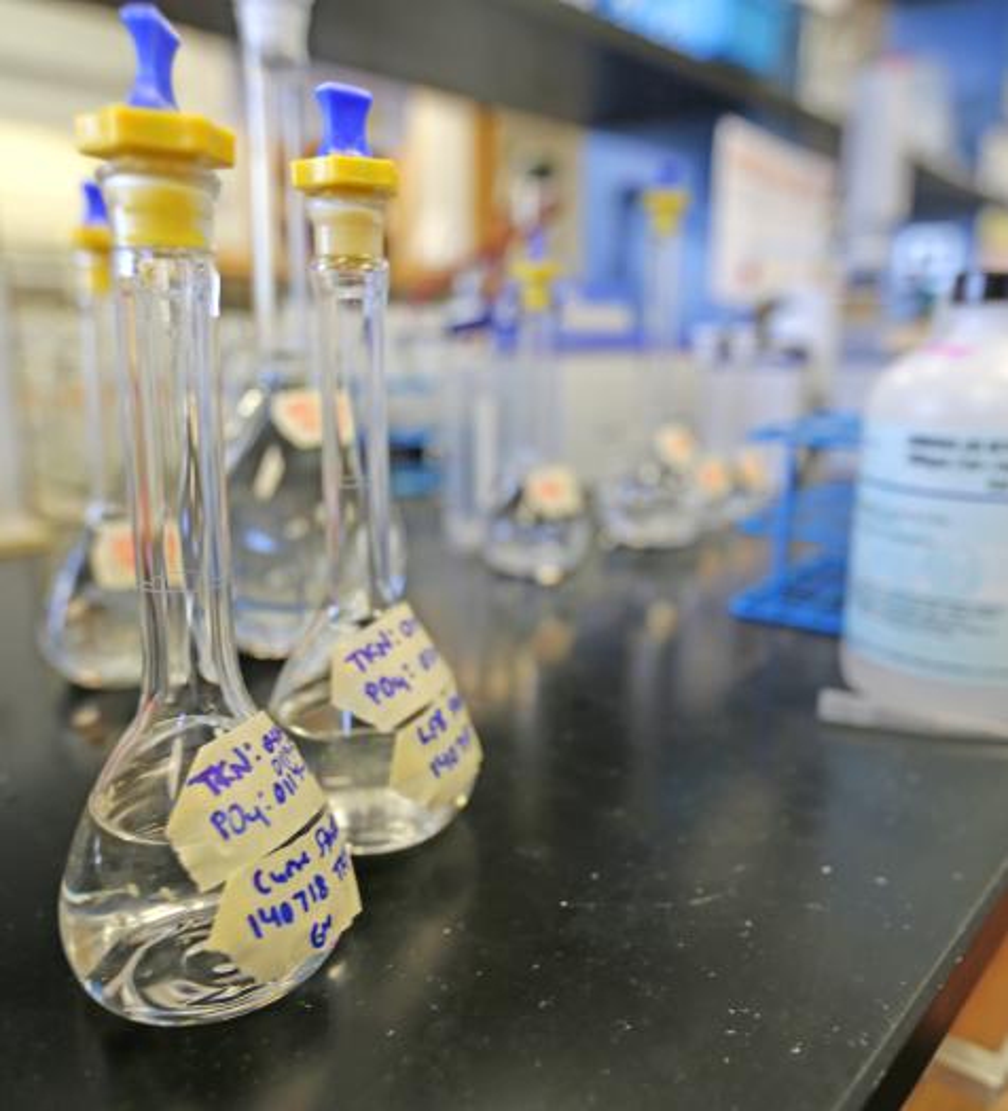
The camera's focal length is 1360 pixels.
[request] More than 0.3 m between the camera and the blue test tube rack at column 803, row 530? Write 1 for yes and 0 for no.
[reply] 1
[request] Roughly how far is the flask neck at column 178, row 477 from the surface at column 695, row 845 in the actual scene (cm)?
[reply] 16.1 cm.
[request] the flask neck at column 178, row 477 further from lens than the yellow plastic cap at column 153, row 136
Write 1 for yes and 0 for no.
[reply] 1
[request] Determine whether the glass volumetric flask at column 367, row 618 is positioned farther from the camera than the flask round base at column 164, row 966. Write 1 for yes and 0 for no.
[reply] 1
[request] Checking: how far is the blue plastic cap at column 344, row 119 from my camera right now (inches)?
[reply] 11.3 in.
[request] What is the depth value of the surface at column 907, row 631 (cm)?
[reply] 41.5 cm.
